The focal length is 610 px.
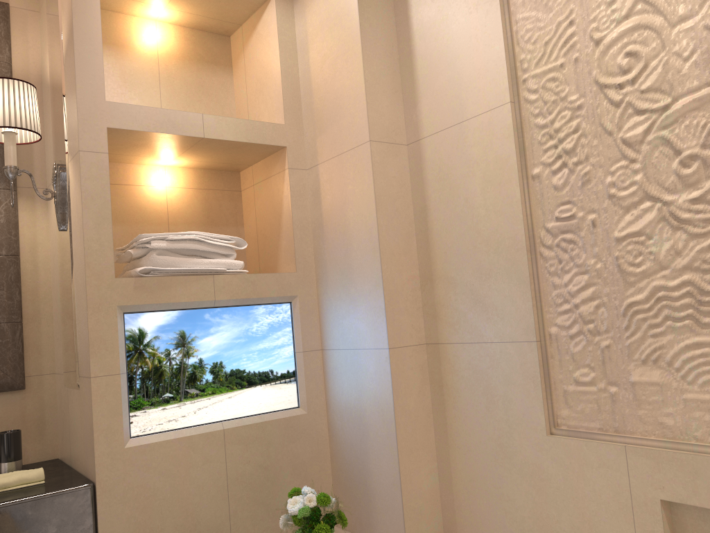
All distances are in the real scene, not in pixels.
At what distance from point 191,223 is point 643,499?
171cm

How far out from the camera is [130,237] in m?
2.17

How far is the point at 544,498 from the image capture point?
5.20ft

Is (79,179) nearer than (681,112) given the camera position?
No

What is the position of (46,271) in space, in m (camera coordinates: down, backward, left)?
(0.02, -2.11, 1.06)

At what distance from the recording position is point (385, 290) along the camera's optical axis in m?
1.86

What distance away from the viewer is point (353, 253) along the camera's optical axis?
1982 millimetres

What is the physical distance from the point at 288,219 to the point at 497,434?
1.00 m

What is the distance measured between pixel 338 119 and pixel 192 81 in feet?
2.34

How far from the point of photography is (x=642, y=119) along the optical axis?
1.38m

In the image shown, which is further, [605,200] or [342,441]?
[342,441]

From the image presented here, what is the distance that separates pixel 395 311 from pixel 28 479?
3.72ft

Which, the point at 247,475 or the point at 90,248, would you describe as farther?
the point at 247,475

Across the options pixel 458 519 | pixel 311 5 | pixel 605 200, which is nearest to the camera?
pixel 605 200

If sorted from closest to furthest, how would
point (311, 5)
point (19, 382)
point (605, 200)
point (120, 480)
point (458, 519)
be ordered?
point (605, 200) → point (120, 480) → point (458, 519) → point (19, 382) → point (311, 5)

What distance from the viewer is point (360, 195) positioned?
76.6 inches

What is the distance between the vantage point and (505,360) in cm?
168

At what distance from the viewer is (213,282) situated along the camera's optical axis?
6.37ft

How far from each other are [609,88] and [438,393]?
3.23ft

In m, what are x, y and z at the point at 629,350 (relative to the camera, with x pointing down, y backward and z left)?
(0.19, -1.42, -0.63)

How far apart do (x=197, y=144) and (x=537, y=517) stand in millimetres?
1521

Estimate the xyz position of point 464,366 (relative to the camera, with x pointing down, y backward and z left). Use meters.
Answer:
(0.29, -1.80, -0.32)

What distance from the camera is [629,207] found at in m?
1.41
